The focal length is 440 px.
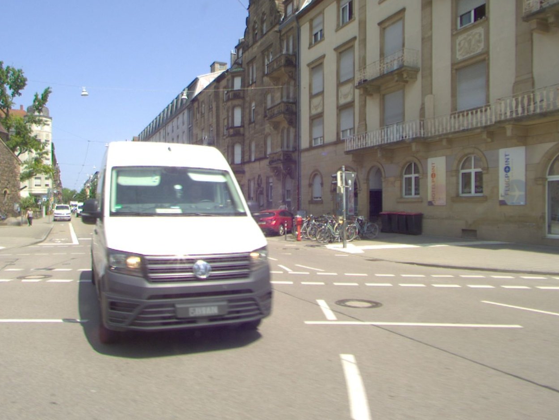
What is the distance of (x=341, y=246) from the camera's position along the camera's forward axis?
1914 centimetres

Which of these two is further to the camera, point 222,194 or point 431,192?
point 431,192

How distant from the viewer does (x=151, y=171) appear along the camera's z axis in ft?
19.5

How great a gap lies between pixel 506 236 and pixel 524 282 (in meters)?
8.79

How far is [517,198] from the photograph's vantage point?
18035 millimetres

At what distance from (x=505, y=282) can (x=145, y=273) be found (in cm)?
891

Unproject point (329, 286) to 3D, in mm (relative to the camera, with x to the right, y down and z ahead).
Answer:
(1018, 1525, 9180)

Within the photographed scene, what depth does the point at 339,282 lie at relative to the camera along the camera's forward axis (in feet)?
32.5

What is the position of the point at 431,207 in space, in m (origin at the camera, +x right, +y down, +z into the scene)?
(7.35, -0.12, 21.97)

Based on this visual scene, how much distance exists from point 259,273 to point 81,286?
528 centimetres

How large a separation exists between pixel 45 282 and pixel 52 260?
16.0 feet

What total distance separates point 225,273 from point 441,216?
1860 centimetres

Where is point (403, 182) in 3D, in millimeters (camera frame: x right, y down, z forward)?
(6573, -1419, 23973)

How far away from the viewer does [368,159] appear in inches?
1034

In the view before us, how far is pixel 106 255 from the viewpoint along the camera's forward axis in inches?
183

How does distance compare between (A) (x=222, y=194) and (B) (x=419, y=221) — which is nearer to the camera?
(A) (x=222, y=194)

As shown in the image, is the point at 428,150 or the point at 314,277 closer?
the point at 314,277

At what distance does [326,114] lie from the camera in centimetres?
3039

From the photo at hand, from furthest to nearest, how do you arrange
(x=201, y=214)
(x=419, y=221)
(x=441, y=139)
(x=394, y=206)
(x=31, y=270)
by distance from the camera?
1. (x=394, y=206)
2. (x=419, y=221)
3. (x=441, y=139)
4. (x=31, y=270)
5. (x=201, y=214)

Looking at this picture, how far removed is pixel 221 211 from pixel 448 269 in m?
9.52

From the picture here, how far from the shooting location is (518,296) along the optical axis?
8.64 meters

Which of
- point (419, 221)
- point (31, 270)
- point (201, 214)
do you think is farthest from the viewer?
point (419, 221)

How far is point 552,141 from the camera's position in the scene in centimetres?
1688
